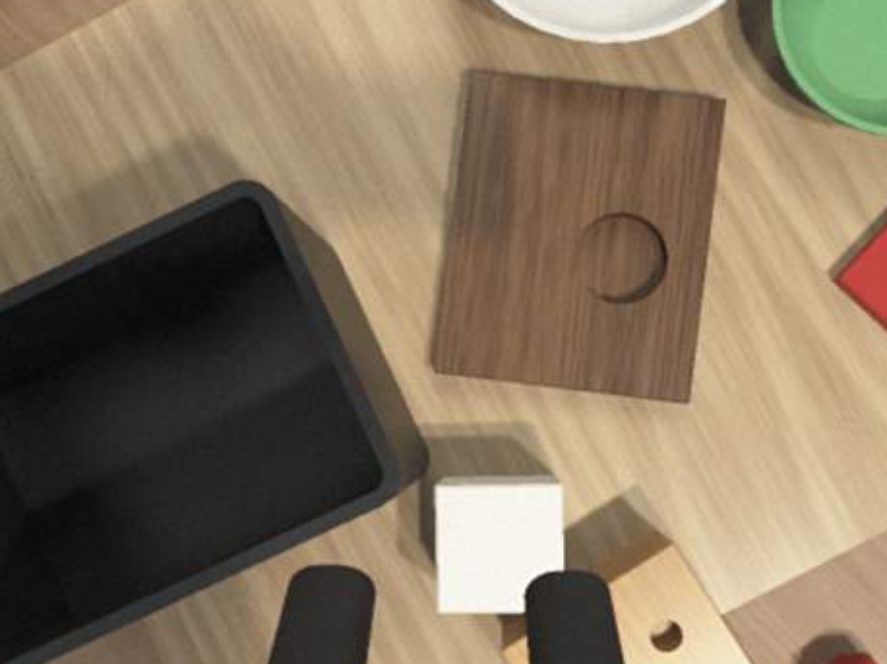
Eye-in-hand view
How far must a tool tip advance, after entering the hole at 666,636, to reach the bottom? 1.0 centimetres
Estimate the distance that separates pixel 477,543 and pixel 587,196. 14.1 centimetres
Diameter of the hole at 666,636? 1.2 centimetres
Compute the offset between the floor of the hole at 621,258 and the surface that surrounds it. 0.9 centimetres
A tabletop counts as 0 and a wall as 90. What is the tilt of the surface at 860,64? 0 deg
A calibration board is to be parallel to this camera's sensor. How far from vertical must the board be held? 83 deg
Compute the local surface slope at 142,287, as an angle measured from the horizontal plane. 90 deg
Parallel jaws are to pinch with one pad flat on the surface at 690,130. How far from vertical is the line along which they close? 0 deg
